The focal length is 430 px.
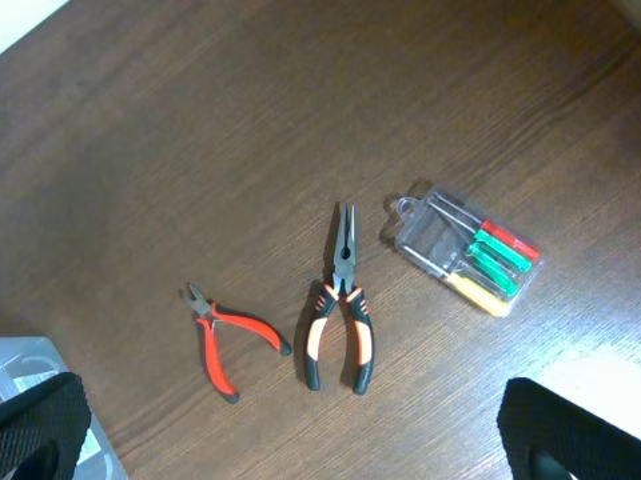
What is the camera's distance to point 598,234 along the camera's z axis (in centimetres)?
39.8

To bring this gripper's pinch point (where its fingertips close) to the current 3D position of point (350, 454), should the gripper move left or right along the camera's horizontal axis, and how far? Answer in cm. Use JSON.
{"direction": "right", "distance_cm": 3.2}

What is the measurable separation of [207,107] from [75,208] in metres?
0.166

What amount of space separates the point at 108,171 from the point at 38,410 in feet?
1.290

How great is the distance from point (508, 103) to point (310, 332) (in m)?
0.282

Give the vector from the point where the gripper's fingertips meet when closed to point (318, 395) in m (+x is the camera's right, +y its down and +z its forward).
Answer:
(0.004, 0.104, 0.291)

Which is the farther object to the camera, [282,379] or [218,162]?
[218,162]

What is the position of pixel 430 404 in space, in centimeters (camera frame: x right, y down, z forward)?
(9.5, 14.3, 38.2)

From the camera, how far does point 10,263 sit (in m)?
0.409

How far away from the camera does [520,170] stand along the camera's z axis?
0.408m

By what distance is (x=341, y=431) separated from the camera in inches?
14.99

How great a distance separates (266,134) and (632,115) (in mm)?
339

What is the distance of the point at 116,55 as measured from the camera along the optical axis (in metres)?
0.436

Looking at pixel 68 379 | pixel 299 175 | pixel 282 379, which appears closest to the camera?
pixel 68 379

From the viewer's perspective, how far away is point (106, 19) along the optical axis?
442 mm

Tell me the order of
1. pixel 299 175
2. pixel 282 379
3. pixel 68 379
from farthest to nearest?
pixel 299 175 > pixel 282 379 > pixel 68 379

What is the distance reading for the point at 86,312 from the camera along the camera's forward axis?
401 mm

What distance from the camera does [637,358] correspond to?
38.3cm

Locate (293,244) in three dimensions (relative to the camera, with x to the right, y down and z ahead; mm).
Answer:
(-26, 4, 404)

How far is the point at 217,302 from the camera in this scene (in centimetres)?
39.9

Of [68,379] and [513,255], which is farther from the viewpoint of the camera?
[513,255]

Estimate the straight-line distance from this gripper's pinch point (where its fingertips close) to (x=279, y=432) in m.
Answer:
0.320

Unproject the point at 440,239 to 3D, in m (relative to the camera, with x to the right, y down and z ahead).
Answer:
(0.107, -0.001, 0.397)

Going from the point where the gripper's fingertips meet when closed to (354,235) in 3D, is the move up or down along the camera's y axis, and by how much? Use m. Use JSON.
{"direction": "up", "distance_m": 0.039}

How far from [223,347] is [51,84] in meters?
0.328

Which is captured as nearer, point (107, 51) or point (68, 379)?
point (68, 379)

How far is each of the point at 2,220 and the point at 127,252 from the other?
13.9 cm
